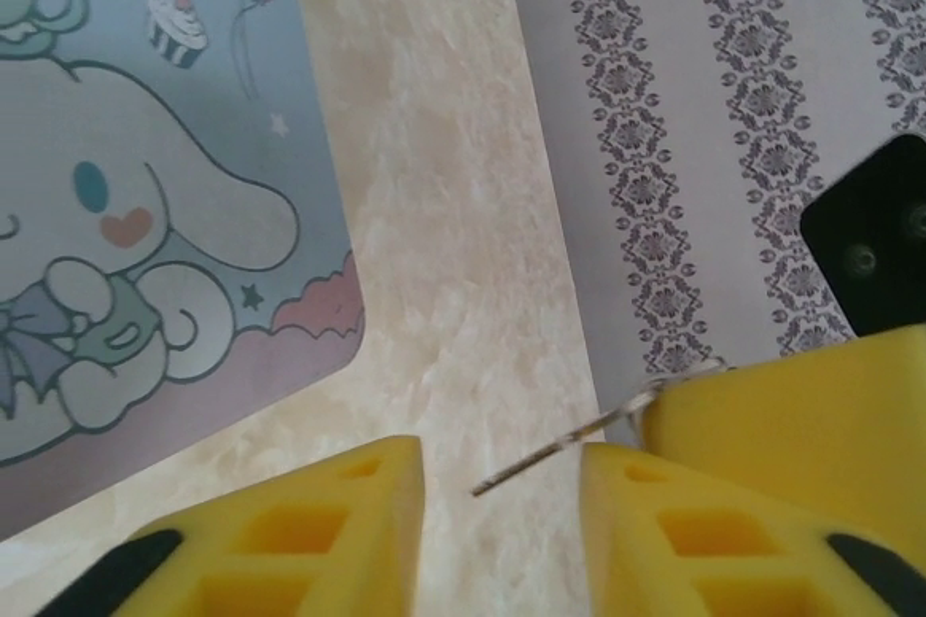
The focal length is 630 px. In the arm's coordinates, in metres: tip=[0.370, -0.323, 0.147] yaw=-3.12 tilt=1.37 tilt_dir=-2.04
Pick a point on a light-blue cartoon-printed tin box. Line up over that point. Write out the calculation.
Light-blue cartoon-printed tin box: pixel (178, 275)
Spot straight below the gripper: (503, 468)
Error right in the image ≈ -0.024 m
Error up in the image ≈ 0.033 m
Image right, in the arm's axes = (cos(yaw), sin(yaw)) = (cos(-3.12), sin(-3.12)) = (-1.000, -0.022)
Image up, in the arm's axes = (-sin(yaw), cos(yaw)) = (0.022, -1.000)
Move = error right × image right + error up × image up = -0.024 × (-1.000, -0.022) + 0.033 × (0.022, -1.000) = (0.025, -0.032) m
Goal = tip + move = (0.370, -0.323) + (0.025, -0.032) = (0.395, -0.355) m
Distance to move = √(0.025² + (-0.032)²) = 0.041 m
Already lined up (within 0.02 m)? 0.041 ≥ 0.02, so no
